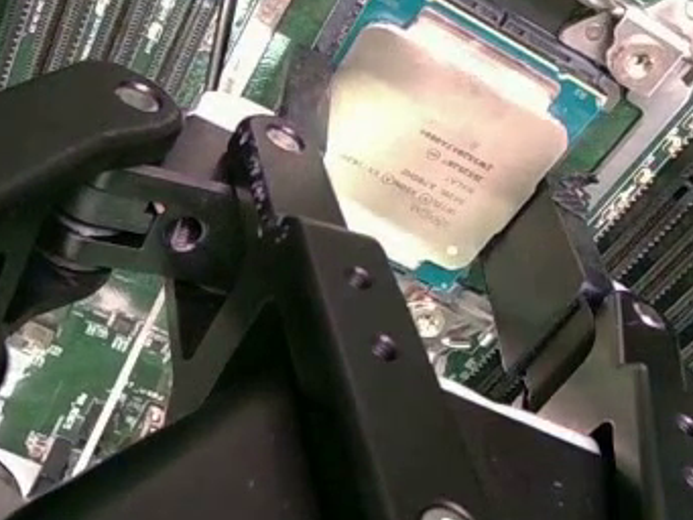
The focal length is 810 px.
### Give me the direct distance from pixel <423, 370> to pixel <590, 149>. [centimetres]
8.6 cm

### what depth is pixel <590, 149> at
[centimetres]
14.9 cm

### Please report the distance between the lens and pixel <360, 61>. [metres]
0.135 m

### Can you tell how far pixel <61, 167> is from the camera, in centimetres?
8.7 cm

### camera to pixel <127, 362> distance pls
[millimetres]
199 mm

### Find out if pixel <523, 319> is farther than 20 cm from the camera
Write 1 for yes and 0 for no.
0

